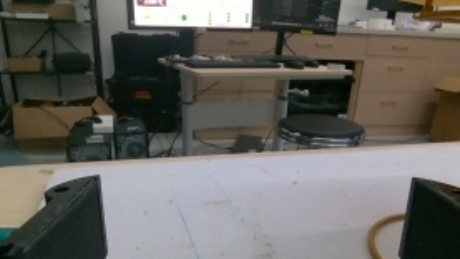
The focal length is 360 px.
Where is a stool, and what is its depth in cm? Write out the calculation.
Location: (316, 131)
Edges: (279, 131), (364, 131)
Size in pixels = 364 - 279 = 85 px
Actual size ≈ 30.4 cm
Depth = focal length · actual size / size in pixels = 360 · 30.4 / 85 = 128.8 cm
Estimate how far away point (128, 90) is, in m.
2.812
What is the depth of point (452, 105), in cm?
279.1
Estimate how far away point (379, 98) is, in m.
2.935
